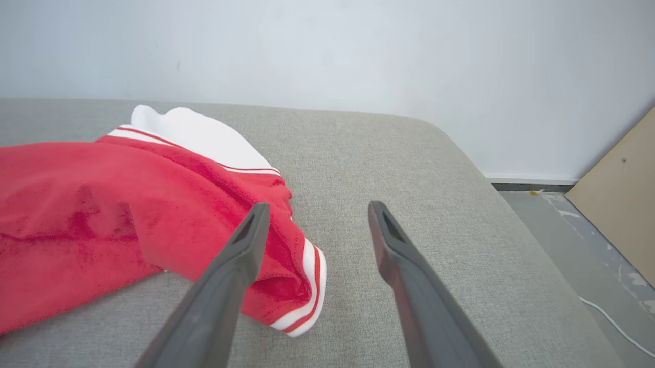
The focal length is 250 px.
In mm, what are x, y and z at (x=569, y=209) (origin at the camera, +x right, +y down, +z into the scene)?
(920, 24, 922)

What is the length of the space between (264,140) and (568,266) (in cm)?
91.4

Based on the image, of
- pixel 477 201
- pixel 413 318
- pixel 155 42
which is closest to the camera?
pixel 413 318

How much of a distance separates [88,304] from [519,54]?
84.5cm

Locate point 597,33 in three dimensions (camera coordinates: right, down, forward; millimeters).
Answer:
(639, -403, 546)

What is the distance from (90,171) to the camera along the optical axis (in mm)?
167

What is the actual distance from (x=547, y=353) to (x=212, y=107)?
1.573 feet

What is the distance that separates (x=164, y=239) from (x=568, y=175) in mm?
1220

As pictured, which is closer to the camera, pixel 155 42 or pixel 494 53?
pixel 155 42

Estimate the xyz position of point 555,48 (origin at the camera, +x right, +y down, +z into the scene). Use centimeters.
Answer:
(54.1, -36.8, 56.7)

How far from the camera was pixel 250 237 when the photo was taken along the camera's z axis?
91 mm

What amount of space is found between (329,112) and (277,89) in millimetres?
203

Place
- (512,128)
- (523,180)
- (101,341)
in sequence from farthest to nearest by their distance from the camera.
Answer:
(523,180), (512,128), (101,341)

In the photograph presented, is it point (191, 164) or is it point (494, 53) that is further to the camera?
point (494, 53)

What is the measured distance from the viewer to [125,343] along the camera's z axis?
156 mm

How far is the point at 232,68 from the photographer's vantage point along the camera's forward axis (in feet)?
1.708

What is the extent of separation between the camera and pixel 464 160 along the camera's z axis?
0.392 meters

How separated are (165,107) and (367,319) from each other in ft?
1.303

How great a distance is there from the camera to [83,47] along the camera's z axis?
1.492ft

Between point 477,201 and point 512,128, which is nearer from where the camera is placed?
point 477,201

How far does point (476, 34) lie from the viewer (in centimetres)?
53.0

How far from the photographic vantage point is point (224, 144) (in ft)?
0.850

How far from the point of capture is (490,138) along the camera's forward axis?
72.5 cm
